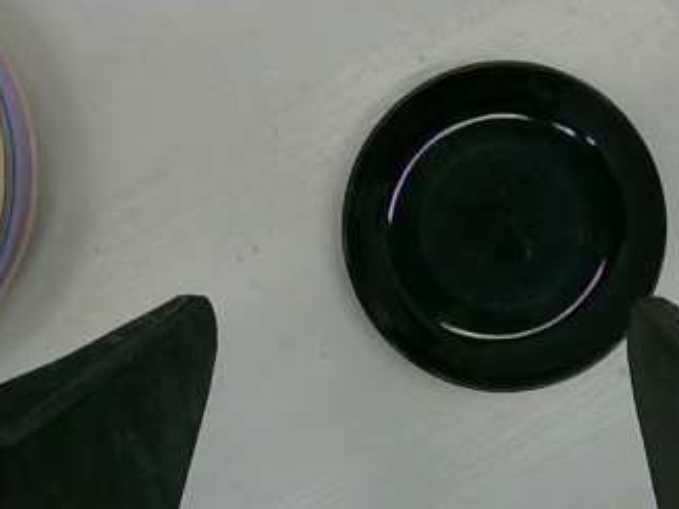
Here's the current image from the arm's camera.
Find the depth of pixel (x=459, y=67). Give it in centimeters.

37.3

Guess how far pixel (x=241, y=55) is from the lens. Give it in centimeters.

37.3

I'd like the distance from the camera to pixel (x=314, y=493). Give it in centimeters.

38.2

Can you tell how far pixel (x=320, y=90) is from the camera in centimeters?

37.4

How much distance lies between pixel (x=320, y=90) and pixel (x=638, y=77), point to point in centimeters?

15.2

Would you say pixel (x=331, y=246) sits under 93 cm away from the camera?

Yes.

